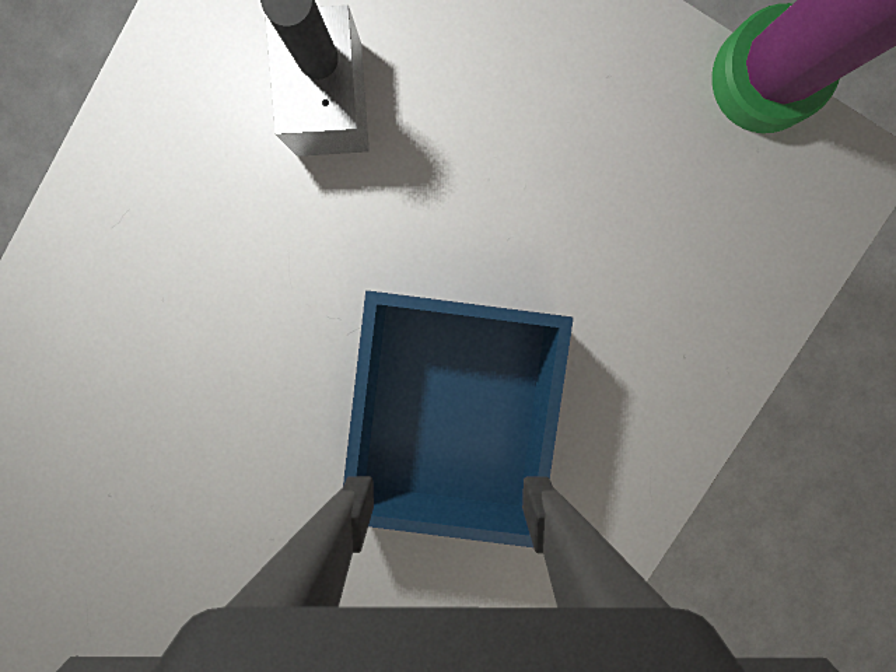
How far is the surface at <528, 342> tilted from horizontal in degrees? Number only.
0

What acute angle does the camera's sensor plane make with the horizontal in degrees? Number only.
4

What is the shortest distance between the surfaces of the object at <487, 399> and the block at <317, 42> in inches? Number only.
5

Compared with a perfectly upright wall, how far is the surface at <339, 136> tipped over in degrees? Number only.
1

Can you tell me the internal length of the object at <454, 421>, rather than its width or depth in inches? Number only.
6

